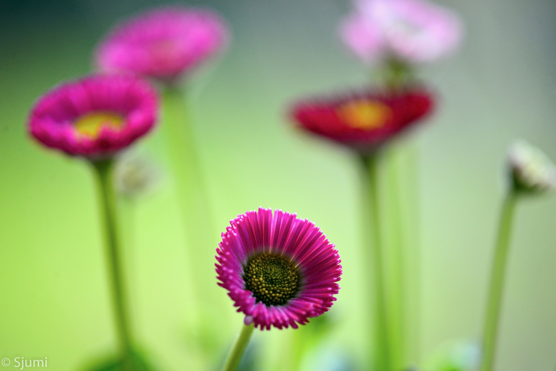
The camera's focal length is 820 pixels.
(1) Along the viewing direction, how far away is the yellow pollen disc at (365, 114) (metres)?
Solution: 0.167 m, roughly.
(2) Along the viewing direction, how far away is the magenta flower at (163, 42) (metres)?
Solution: 0.185 m, roughly.
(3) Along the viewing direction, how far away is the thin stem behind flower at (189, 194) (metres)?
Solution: 0.185 m, roughly.
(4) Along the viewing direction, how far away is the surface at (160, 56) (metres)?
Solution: 0.177 m, roughly.
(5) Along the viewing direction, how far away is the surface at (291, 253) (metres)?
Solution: 0.112 m, roughly.
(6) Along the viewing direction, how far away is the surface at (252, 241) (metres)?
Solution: 0.110 m, roughly.
